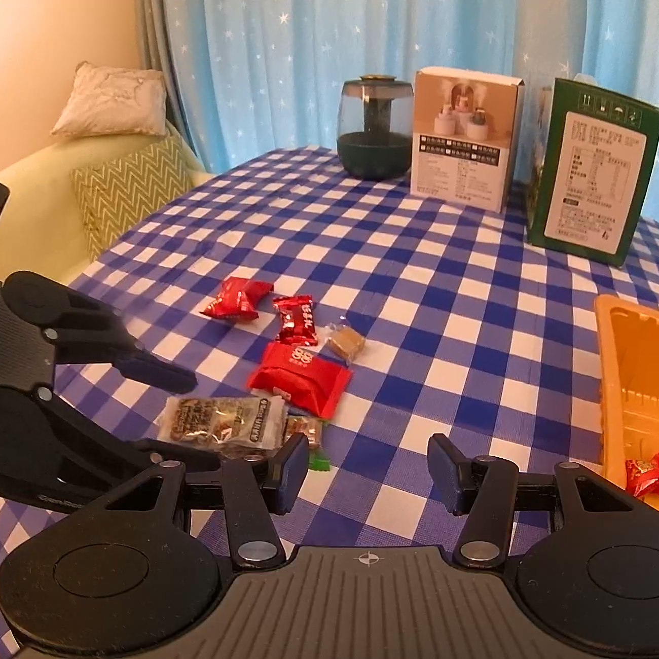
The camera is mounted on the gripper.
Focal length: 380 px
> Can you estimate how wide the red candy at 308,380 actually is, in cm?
To fit around the red candy at 308,380, the fingers should spread 3.7 centimetres.
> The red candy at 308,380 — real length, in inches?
Judging from the image, the red candy at 308,380 is about 2.3 inches long.
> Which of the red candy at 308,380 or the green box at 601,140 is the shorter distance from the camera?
In the depth comparison of the red candy at 308,380 and the green box at 601,140, the closer one is the red candy.
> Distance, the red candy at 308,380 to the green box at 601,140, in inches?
A straight line from the red candy at 308,380 to the green box at 601,140 would be 14.3 inches long.
